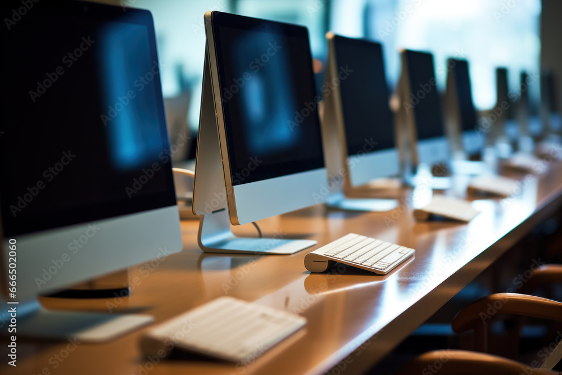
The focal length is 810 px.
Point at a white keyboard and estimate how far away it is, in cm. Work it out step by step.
Position in the image: (223, 330)
Edge pixels: (141, 338), (306, 322)
Size in the image = √((306 − 141)² + (338 − 322)²) = 166 px
Actual size ≈ 22.6 cm
Distance = focal length × actual size ÷ size in the image = 810 × 22.6 ÷ 166 = 110.3 cm
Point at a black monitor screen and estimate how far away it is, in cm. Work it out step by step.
Position in the image: (267, 98)
Edge pixels: (252, 18), (281, 175)
Size in the image = √((281 − 252)² + (175 − 18)²) = 160 px
Actual size ≈ 31.9 cm
Distance = focal length × actual size ÷ size in the image = 810 × 31.9 ÷ 160 = 161.5 cm
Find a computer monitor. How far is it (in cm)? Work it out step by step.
Position in the image: (255, 131)
Edge pixels: (252, 251), (260, 19)
Size in the image = √((260 − 252)² + (251 − 19)²) = 232 px
Actual size ≈ 45.6 cm
Distance = focal length × actual size ÷ size in the image = 810 × 45.6 ÷ 232 = 159.2 cm
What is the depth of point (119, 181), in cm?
127.3
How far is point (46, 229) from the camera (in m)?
1.172
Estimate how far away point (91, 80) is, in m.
1.242
